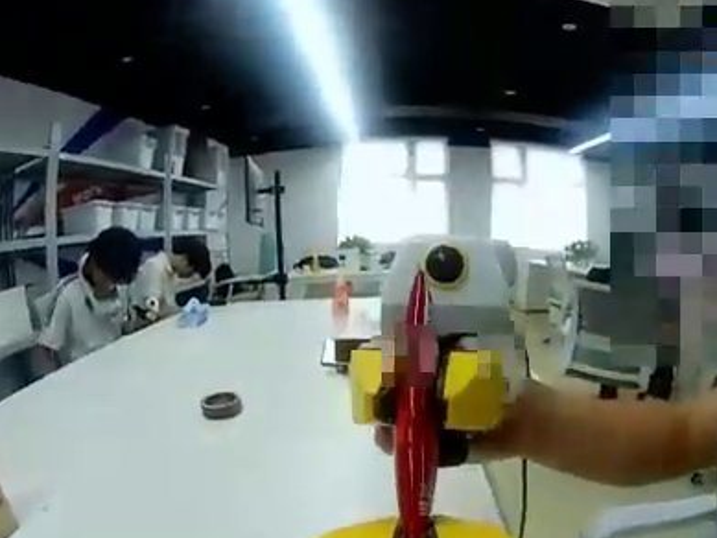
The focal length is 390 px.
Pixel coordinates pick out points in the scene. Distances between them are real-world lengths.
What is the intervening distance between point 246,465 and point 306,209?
15.400ft

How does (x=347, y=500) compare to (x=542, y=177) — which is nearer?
(x=347, y=500)

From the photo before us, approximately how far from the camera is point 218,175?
4575 millimetres

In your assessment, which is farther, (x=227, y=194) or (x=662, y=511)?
(x=227, y=194)

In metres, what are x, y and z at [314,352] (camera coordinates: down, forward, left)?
(0.222, 1.037, 0.123)

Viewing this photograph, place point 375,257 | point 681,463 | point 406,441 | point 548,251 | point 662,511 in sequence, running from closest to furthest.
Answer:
1. point 406,441
2. point 681,463
3. point 662,511
4. point 375,257
5. point 548,251

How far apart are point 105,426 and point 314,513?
1.620 ft

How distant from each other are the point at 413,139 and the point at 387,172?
55.7 centimetres

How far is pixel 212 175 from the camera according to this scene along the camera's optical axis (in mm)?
4477

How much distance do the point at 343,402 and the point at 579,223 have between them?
189.66 inches

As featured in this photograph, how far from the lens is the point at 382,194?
4909mm

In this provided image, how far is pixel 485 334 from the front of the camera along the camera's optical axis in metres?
0.210

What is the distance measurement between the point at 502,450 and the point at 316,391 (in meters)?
0.553

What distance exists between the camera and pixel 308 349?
1.071 m

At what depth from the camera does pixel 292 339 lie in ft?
3.890

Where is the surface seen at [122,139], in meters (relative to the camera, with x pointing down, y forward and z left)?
(-1.271, 2.962, 2.189)

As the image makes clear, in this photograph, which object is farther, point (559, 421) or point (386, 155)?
point (386, 155)

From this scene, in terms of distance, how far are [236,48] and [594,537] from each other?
3438 millimetres

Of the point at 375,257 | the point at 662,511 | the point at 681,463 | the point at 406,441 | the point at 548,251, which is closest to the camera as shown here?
the point at 406,441

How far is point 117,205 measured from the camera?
8.784 ft

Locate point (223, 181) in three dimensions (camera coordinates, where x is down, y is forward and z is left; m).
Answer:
(-1.148, 4.693, 1.723)

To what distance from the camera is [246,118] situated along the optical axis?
4.298 meters

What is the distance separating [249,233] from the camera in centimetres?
489.1
